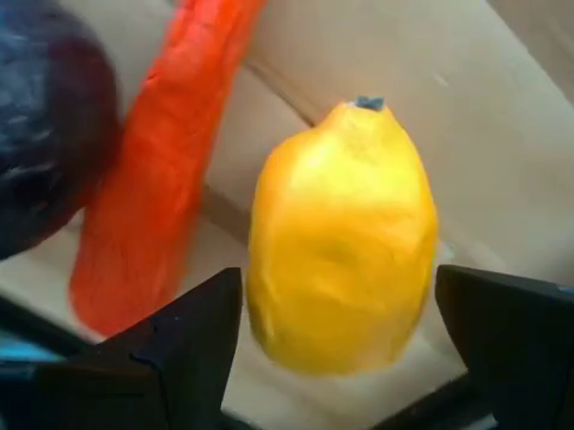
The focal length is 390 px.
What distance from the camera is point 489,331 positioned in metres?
0.08

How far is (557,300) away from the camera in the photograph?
0.230 ft

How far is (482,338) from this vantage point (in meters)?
0.08

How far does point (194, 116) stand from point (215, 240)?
52 millimetres

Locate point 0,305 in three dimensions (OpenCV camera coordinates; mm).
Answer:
(-115, 36, 159)

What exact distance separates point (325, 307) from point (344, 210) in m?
0.02

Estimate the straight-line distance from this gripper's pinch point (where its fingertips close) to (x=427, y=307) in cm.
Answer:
5.6

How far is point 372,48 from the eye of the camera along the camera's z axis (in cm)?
10.1

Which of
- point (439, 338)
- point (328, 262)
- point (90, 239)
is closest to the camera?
point (328, 262)

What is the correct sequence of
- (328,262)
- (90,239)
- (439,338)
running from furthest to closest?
(439,338) > (90,239) > (328,262)

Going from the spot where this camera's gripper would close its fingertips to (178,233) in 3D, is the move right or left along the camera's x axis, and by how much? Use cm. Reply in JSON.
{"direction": "left", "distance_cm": 4.6}

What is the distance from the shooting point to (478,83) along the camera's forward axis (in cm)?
10.3

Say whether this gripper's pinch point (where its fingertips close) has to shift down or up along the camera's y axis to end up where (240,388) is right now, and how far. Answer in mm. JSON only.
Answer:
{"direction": "down", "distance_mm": 61}

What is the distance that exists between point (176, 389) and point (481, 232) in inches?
4.25

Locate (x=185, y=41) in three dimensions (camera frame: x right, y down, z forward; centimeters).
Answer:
(-2.3, -3.9, 8.8)

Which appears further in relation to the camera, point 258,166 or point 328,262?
point 258,166

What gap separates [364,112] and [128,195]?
0.06 meters

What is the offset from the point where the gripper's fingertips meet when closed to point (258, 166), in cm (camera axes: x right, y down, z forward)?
(-2.4, -3.4, 1.1)

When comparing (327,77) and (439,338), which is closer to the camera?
(327,77)

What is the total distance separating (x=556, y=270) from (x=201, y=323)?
128 mm

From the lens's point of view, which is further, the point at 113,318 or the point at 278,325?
the point at 113,318

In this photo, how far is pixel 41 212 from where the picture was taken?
0.08m

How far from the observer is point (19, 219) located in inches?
3.11

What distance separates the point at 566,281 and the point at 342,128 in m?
0.11

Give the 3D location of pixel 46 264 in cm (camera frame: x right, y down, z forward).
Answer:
(-8.9, 1.8, 14.6)

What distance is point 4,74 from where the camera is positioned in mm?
70

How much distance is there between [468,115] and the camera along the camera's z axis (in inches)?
4.26
